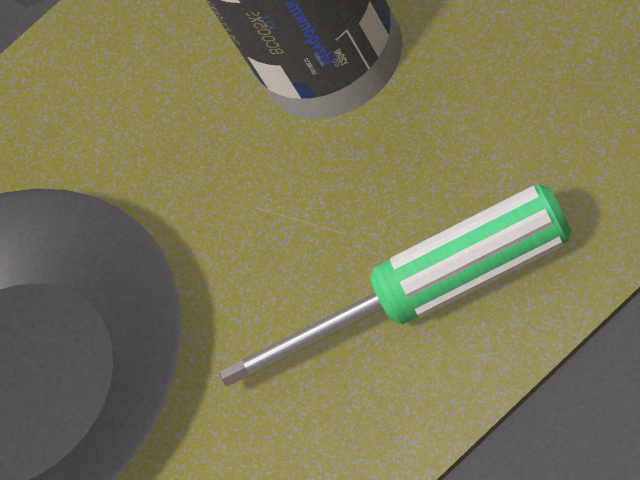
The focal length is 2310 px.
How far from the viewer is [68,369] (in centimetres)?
89.6

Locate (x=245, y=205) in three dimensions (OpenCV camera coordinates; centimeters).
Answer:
(-2.9, -1.4, 91.1)

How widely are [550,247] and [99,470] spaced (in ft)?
0.606

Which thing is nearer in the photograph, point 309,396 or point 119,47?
point 309,396

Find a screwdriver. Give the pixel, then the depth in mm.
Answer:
(437, 271), 836 mm

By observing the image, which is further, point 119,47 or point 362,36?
point 119,47

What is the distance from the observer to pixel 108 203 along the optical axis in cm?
91.1

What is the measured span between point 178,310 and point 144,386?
31mm

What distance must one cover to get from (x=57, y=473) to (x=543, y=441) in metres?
0.186

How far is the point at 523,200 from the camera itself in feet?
2.745

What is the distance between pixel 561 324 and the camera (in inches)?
32.84

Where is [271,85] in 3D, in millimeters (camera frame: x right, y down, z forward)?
(-19, -61, 910)

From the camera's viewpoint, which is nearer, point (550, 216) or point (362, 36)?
point (550, 216)

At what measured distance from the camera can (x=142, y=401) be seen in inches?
33.95

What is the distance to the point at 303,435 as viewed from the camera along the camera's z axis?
0.848m

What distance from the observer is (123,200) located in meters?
0.934

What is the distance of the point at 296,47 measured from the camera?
2.884 ft
